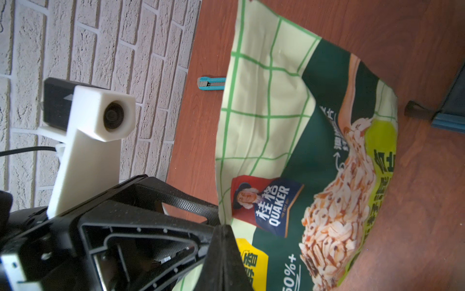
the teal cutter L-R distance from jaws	left by 2 inches
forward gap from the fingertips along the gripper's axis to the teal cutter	16 inches
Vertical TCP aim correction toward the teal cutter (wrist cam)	up
